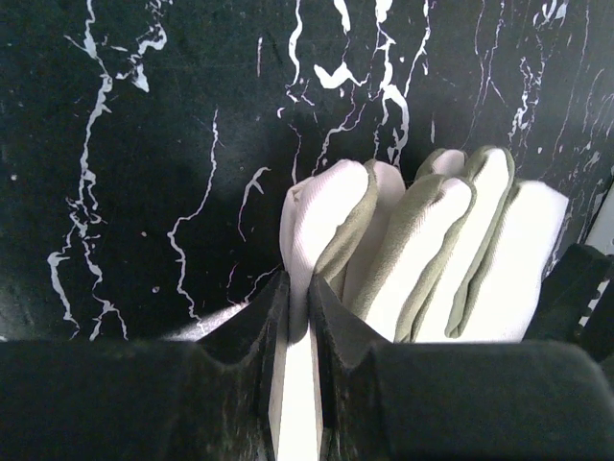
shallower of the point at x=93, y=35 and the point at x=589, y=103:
the point at x=93, y=35
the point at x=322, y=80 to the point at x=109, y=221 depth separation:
2.4cm
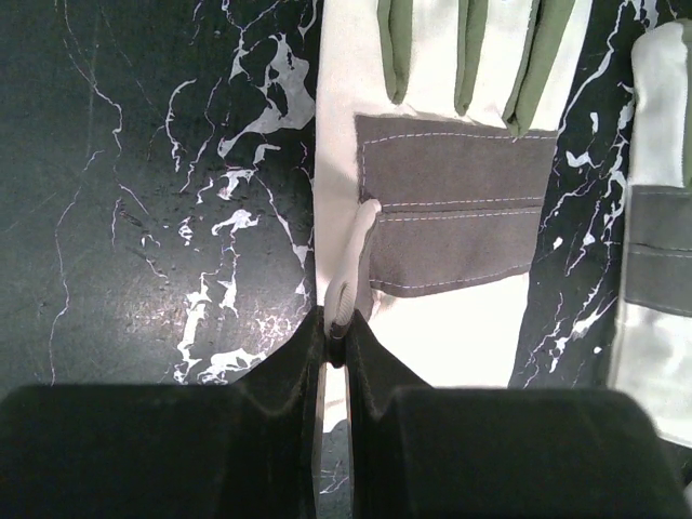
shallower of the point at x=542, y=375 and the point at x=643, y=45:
the point at x=643, y=45
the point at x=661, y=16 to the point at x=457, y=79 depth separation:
3.2cm
